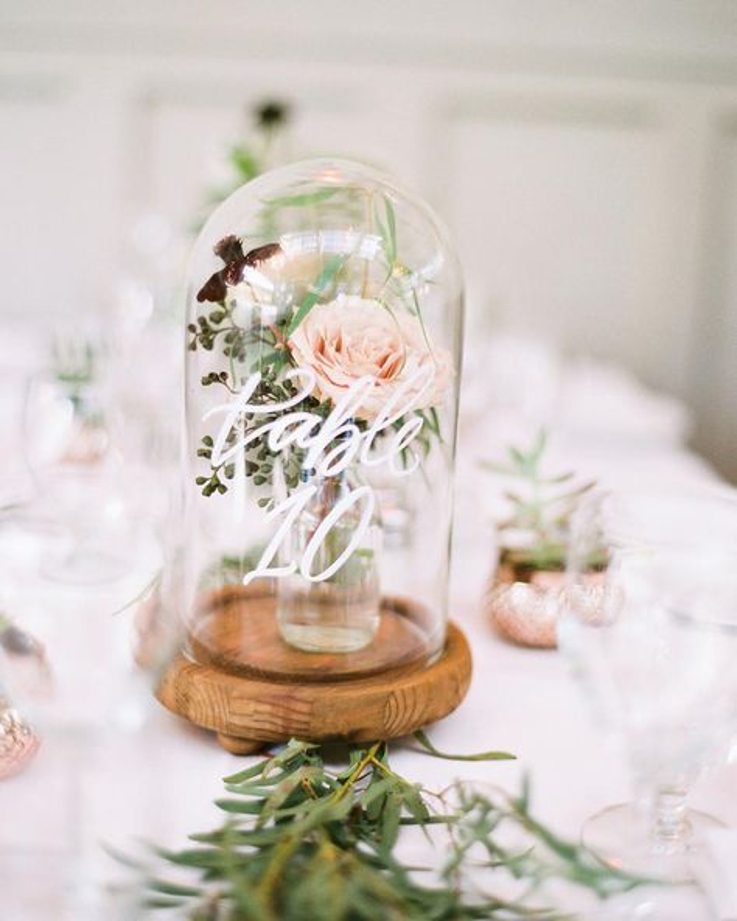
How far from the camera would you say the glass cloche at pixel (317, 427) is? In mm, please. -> 695
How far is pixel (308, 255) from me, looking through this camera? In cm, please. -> 71.6
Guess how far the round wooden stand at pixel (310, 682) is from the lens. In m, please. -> 0.690
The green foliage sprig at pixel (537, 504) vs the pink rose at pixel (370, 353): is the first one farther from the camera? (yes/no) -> Yes
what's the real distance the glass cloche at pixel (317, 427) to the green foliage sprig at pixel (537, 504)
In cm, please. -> 24.3
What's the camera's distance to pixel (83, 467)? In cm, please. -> 95.7
